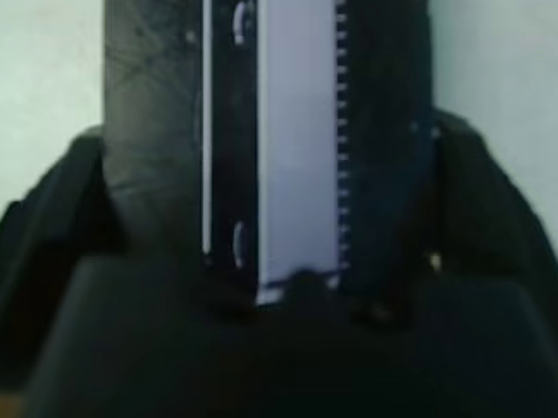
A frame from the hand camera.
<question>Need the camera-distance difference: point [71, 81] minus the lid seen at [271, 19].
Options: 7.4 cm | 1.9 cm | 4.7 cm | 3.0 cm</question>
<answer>3.0 cm</answer>
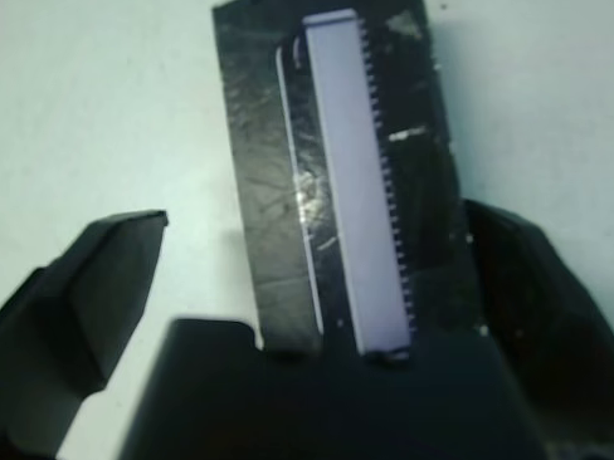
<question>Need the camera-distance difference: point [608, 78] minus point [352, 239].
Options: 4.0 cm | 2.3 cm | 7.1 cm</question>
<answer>2.3 cm</answer>
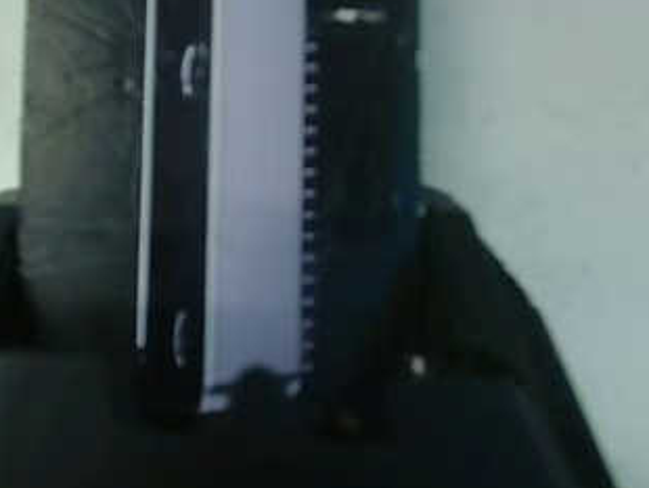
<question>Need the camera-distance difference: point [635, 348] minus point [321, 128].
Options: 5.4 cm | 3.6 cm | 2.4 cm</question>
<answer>5.4 cm</answer>
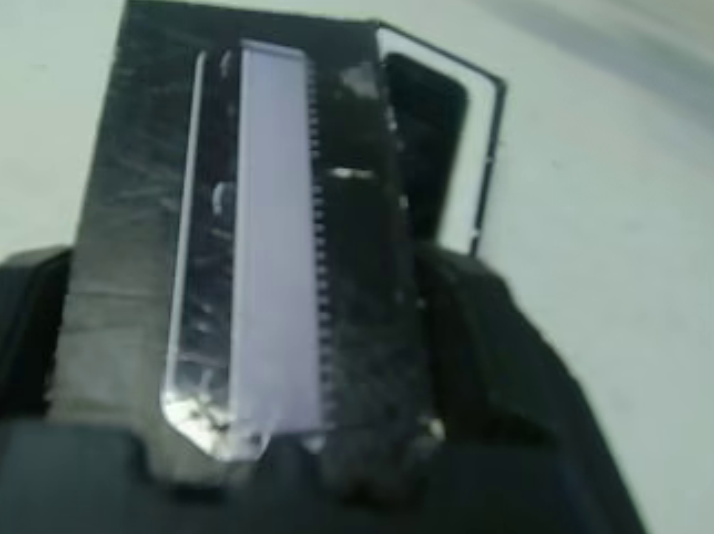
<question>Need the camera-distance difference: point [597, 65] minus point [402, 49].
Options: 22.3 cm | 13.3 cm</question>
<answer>13.3 cm</answer>
